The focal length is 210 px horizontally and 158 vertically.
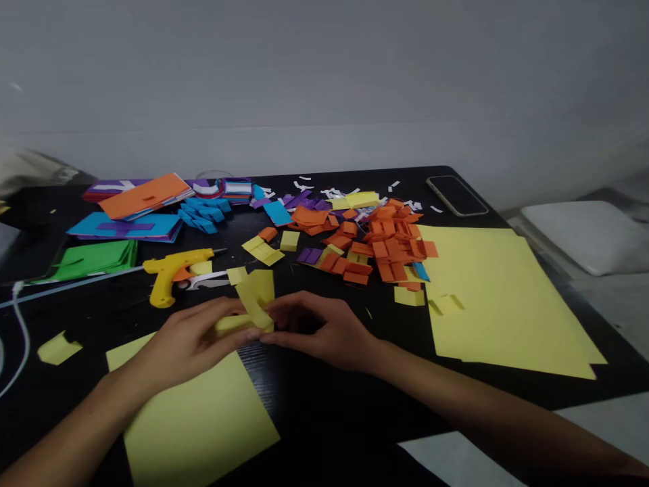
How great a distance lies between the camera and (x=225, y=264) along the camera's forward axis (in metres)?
0.343

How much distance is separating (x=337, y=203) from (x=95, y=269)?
0.434 meters

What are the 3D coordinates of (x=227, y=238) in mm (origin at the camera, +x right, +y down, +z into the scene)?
(-184, -13, 384)

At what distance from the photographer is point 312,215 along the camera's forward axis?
16.81 inches

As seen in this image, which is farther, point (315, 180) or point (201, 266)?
point (315, 180)

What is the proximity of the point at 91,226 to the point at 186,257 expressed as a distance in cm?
19.2

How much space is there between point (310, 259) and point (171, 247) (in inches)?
10.26

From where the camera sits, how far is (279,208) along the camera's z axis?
1.393ft

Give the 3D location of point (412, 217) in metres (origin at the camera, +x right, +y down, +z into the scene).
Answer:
(0.162, -0.065, 0.434)

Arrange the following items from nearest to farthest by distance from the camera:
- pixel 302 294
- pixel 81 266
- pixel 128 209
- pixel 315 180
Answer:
pixel 302 294, pixel 81 266, pixel 128 209, pixel 315 180

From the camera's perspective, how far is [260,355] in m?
0.459

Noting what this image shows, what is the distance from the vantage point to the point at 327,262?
36.4 centimetres

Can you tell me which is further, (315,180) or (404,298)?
(315,180)

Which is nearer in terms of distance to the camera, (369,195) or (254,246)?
(254,246)

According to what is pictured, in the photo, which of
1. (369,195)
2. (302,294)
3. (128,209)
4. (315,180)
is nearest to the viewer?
(302,294)

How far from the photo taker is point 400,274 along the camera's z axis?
0.375 metres

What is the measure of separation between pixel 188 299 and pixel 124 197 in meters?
0.274

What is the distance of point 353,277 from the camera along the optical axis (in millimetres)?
354

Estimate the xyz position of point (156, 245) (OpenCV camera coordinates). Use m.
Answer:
(-0.308, 0.004, 0.353)

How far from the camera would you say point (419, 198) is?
51.7cm

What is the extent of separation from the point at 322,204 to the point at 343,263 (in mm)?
172

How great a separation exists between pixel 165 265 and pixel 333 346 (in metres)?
0.273

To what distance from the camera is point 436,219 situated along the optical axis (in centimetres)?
49.0
